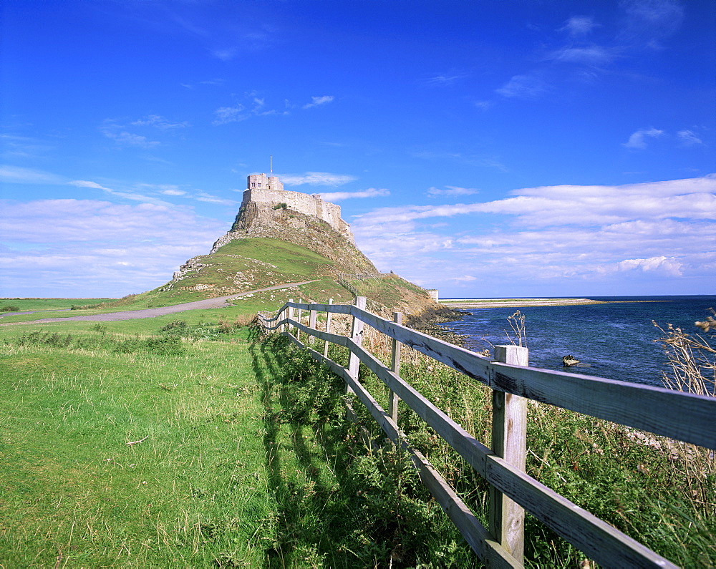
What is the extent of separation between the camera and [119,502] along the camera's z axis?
4.01 metres

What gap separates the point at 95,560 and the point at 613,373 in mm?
19857

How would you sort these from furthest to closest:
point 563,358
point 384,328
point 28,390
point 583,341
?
point 583,341 > point 563,358 > point 28,390 > point 384,328

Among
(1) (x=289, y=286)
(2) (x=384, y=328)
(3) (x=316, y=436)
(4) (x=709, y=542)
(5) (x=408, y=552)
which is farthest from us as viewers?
(1) (x=289, y=286)

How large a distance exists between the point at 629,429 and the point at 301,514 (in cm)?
375

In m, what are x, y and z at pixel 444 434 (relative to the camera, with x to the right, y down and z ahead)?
(0.61, 1.05, 3.10)

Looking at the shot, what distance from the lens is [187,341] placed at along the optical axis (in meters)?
14.6

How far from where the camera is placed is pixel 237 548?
3379 millimetres

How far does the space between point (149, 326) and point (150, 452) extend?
18.1 metres

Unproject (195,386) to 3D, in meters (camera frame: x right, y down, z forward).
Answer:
(-2.99, 1.88, 8.18)

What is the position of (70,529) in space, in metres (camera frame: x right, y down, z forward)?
(-2.31, 1.97, 3.58)

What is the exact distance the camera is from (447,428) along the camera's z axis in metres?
3.05

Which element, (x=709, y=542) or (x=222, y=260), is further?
(x=222, y=260)

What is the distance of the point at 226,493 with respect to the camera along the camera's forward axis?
4148mm

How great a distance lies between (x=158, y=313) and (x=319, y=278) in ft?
110

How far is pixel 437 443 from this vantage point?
13.0 ft

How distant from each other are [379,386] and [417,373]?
0.58 m

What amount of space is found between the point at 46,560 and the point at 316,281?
50.9 meters

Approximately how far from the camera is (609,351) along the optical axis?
27453 mm

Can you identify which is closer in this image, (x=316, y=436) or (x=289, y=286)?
(x=316, y=436)

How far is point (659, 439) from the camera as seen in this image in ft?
14.0

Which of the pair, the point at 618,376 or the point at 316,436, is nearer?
the point at 316,436

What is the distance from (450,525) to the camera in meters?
3.07
